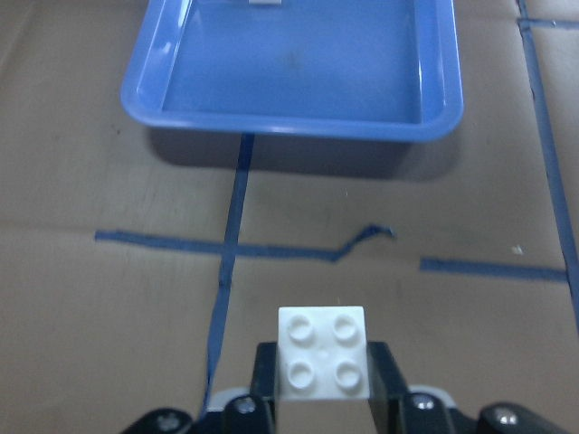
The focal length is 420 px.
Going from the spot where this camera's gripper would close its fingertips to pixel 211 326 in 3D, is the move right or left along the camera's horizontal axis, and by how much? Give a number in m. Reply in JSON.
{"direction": "left", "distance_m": 0.065}

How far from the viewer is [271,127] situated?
309 millimetres

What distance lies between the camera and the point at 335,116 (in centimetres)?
35.0

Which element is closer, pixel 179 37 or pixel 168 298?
pixel 168 298

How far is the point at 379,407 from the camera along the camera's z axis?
13.3 centimetres

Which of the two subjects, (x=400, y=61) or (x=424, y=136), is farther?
(x=400, y=61)

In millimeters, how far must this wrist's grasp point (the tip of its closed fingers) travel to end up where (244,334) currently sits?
125

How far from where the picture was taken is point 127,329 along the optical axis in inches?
11.06

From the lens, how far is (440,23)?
1.141ft

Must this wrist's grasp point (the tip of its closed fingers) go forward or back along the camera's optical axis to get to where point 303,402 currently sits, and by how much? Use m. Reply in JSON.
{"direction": "forward", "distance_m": 0.097}

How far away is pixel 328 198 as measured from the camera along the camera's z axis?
1.041ft

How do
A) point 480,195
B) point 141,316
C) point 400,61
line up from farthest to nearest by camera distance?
point 400,61 → point 480,195 → point 141,316

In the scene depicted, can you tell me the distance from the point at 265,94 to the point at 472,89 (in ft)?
0.58

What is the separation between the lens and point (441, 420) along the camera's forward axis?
0.10m

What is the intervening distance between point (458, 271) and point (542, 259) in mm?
60

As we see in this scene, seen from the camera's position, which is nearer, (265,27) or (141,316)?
(141,316)

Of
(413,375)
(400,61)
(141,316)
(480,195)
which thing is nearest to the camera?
(413,375)

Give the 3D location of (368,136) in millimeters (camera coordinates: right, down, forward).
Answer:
(56, -58, 303)

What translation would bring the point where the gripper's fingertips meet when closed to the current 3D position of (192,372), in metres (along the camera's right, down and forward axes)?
(-0.075, 0.042, 0.108)

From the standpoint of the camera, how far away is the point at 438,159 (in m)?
0.33

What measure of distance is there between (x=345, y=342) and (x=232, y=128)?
20.3 cm

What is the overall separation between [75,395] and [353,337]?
8.12 inches

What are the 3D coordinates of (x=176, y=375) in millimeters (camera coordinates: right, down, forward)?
(-73, 101, 267)

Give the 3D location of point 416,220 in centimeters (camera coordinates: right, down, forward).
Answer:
(9.2, 0.2, 30.8)

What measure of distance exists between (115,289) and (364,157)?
208 millimetres

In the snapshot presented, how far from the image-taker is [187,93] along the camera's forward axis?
0.37m

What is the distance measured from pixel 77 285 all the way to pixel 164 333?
0.07m
